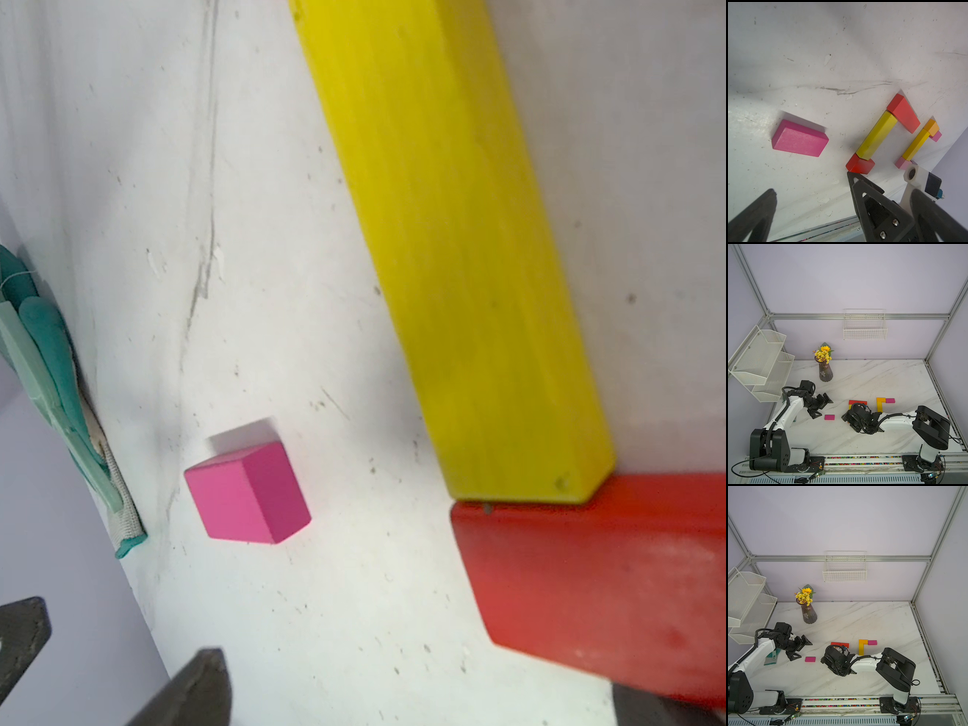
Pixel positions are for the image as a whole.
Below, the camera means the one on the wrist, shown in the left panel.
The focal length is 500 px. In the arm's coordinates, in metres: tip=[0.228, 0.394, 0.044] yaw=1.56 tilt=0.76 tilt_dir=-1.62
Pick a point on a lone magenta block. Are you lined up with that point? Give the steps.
Lone magenta block: at (249, 494)
Where the gripper would land if lowered straight down: (505, 586)
Offset right in the image ≈ -0.084 m
Offset up in the image ≈ -0.009 m (as if seen from straight overhead; perspective puts the point's pixel above the landing spot)
Image right, in the arm's axes = (cos(yaw), sin(yaw)) = (cos(1.56), sin(1.56)) = (0.011, 1.000)
Image up, in the arm's axes = (-sin(yaw), cos(yaw)) = (-1.000, 0.011)
Move = offset right × image right + offset up × image up = -0.084 × (0.011, 1.000) + (-0.009) × (-1.000, 0.011) = (0.008, -0.084) m
Goal = tip + move = (0.228, 0.394) + (0.008, -0.084) = (0.236, 0.310) m
Length of the move = √(0.008² + (-0.084)²) = 0.084 m
Lined up (within 0.02 m)? 0.084 ≥ 0.02, so no
